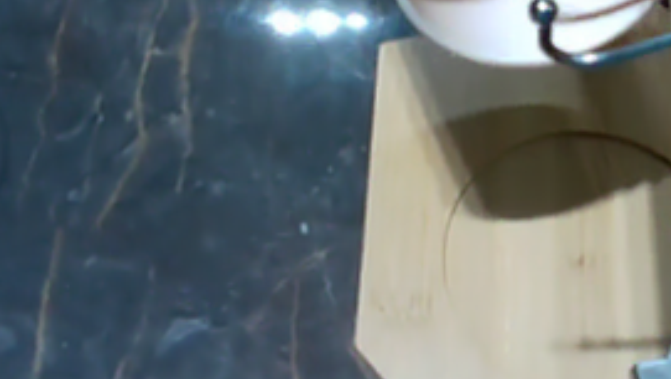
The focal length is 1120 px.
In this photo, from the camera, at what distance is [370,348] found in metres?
0.363

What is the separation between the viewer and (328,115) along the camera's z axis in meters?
0.407

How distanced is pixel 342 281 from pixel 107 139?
0.099 metres

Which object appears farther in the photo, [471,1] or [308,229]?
[308,229]

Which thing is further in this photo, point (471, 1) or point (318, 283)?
point (318, 283)

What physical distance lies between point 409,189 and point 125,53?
0.390 feet

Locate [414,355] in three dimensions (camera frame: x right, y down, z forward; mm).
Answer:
(25, 53, 361)

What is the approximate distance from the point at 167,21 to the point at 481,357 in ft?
0.570

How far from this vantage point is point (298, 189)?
39.5 cm

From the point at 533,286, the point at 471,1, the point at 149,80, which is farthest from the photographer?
the point at 149,80

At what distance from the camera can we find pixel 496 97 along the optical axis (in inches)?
15.63

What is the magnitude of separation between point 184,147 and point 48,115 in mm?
49

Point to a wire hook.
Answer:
[590,55]

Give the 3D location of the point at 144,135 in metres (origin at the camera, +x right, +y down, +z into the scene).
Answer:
(-0.066, -0.019, 0.409)

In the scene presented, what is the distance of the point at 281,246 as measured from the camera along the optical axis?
15.22 inches

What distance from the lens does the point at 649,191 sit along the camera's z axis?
1.240 feet

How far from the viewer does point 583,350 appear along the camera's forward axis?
0.356 m

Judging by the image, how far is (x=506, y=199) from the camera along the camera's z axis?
1.250ft
